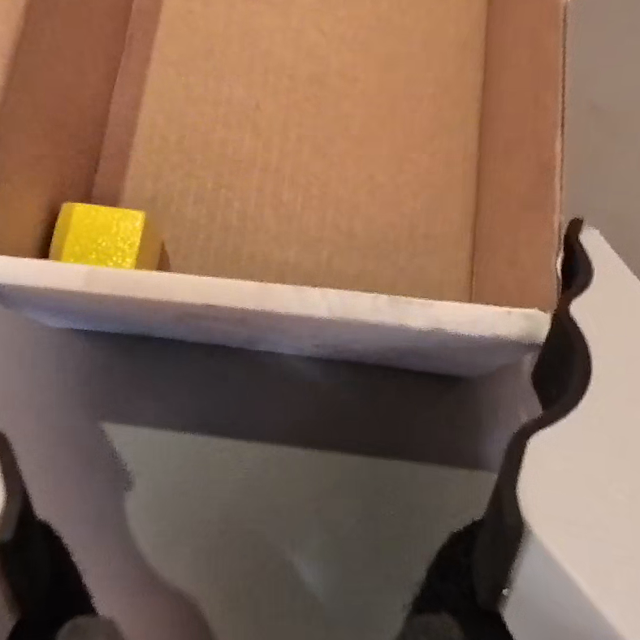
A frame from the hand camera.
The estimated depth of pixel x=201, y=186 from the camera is 0.17 m.
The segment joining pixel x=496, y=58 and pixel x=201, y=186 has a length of 0.08 m.
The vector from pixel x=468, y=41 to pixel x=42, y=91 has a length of 0.11 m.
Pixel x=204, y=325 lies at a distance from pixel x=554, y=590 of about 0.08 m.
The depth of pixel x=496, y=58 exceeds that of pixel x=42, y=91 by 0.04 m.
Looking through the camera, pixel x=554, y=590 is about 0.07 m away.
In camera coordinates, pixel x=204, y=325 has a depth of 0.13 m.
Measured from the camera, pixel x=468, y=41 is 0.18 m away.
